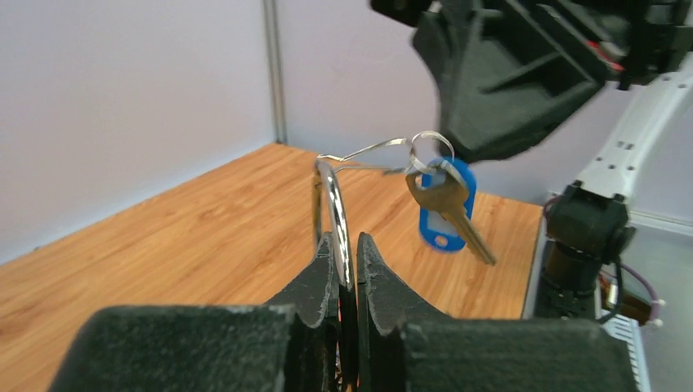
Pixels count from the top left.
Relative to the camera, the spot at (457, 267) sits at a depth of 544 mm.
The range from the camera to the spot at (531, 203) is 719 mm.
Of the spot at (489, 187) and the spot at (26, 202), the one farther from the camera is the spot at (489, 187).
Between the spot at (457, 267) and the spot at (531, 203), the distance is 286 mm.
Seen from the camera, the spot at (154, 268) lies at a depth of 534 mm.
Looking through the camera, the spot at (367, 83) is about 857 mm away.
